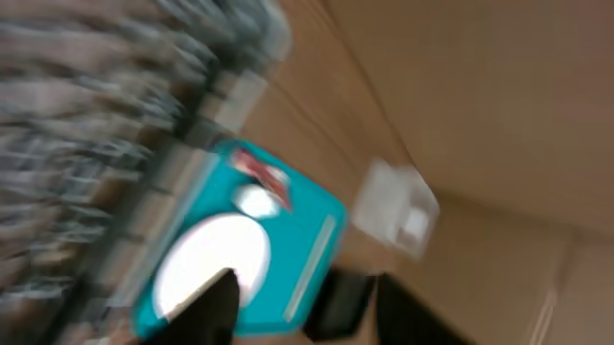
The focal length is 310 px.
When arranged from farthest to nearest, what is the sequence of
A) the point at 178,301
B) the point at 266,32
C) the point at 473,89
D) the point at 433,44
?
the point at 473,89, the point at 433,44, the point at 178,301, the point at 266,32

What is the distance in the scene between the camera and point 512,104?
1.639 feet

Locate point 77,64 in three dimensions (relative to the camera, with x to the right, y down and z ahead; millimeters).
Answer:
(-209, -99, 279)

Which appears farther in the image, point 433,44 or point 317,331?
point 317,331

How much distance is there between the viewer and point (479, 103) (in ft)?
1.77

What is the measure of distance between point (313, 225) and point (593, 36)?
507 mm

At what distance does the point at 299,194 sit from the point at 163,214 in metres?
0.31

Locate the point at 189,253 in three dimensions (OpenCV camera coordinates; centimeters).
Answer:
(-16.2, 10.9, 42.4)

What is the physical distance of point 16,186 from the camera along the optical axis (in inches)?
10.41

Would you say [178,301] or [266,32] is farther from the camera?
[178,301]

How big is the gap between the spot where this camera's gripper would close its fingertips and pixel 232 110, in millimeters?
267

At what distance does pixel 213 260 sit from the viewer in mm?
463

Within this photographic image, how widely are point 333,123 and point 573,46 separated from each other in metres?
0.37

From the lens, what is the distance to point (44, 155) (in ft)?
0.90

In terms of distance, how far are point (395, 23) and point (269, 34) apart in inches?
9.12

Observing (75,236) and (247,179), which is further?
(247,179)

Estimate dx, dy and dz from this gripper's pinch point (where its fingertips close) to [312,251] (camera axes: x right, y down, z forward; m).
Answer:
(0.009, 0.135, 0.579)

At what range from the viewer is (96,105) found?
0.975 ft

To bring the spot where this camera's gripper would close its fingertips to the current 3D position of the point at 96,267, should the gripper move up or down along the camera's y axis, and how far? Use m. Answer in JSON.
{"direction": "down", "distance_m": 0.061}

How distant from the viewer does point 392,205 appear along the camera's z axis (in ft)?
2.94

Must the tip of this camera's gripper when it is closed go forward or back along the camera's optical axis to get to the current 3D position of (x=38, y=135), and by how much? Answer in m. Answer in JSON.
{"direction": "forward", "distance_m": 0.172}

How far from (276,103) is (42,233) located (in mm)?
329

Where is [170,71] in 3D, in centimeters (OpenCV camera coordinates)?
(-15.4, -11.4, 34.5)

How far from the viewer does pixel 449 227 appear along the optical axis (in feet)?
3.79

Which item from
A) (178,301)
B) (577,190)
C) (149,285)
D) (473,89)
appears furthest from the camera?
(577,190)

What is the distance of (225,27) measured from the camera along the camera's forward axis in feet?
1.23

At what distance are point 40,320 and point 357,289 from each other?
70.2cm
